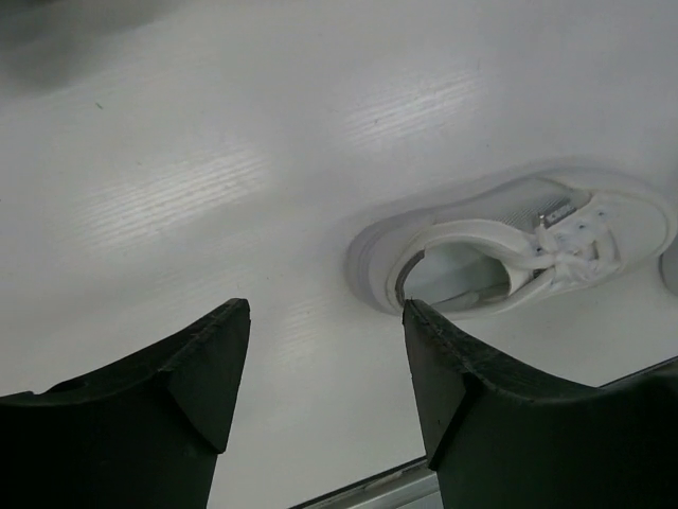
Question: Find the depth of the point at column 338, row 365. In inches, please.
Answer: 12.8in

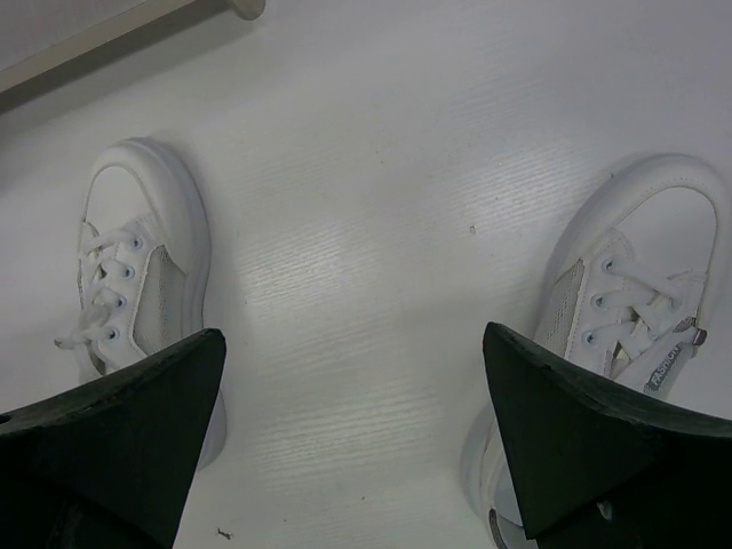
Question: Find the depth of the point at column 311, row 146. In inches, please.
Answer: 12.4in

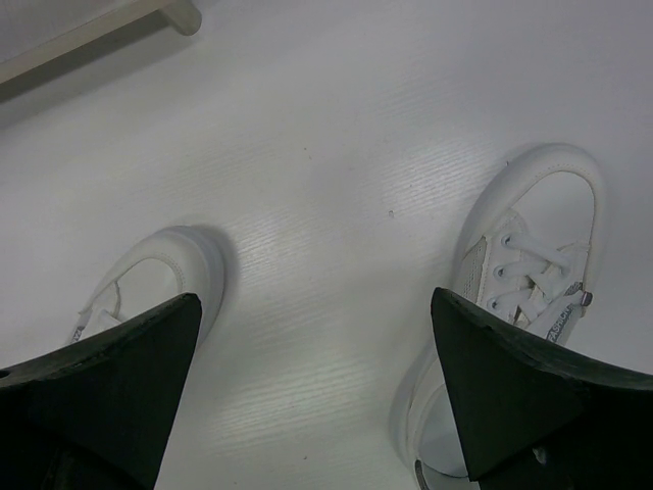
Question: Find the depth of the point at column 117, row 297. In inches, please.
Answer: 11.8in

